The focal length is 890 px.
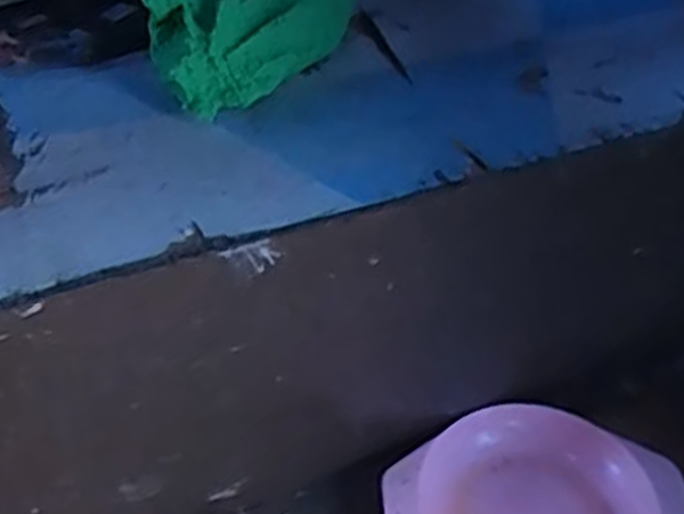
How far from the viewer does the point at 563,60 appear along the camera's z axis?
1.763 feet

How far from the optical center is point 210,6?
468 mm

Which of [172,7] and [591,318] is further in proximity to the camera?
[591,318]

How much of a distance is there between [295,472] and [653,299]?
26.1cm

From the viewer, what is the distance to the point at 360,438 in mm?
577

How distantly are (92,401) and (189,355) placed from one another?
0.05 m

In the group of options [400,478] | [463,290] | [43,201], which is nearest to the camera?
[43,201]

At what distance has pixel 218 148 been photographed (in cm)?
46.5

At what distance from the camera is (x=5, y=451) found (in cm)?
44.1

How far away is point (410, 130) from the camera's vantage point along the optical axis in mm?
483

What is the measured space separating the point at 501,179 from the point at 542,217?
4.6 centimetres

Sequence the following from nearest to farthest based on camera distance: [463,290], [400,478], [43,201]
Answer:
[43,201] < [463,290] < [400,478]

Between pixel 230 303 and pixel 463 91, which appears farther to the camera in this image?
pixel 463 91

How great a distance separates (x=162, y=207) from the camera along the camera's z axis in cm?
42.4

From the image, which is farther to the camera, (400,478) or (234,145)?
(400,478)

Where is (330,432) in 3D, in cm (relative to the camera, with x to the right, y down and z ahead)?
(-0.8, 11.0, 55.6)

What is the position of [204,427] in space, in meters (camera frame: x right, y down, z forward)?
(-0.077, 0.096, 0.495)

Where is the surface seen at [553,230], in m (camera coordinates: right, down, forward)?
(0.118, -0.015, 0.503)

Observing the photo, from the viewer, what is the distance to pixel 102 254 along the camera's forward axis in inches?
15.85

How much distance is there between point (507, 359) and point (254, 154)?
0.23 m

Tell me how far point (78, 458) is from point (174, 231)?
14.5cm

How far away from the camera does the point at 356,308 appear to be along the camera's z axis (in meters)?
0.48

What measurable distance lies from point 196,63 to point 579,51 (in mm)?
236
